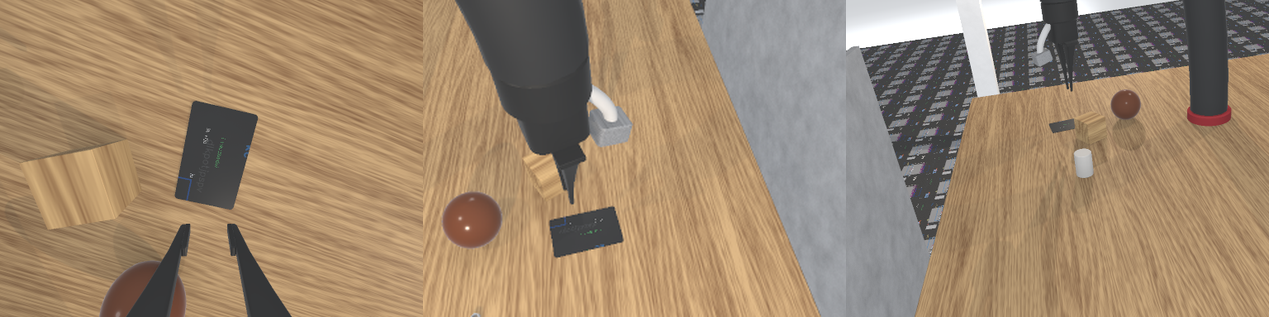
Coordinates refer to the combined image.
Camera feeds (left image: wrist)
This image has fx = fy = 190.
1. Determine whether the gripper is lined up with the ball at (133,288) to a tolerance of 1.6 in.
No
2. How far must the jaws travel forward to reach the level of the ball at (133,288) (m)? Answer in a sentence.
The remaining forward travel before the fingers are even with the ball at (133,288) is 0.037 m.
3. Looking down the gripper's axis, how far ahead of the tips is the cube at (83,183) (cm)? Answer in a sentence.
The fingertips would come level with the cube at (83,183) after a forward move of 3.6 cm.
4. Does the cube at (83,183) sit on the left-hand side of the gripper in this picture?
Yes
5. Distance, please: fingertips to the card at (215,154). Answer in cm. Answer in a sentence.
The card at (215,154) is located 8.2 cm from the end effector's fingertips.
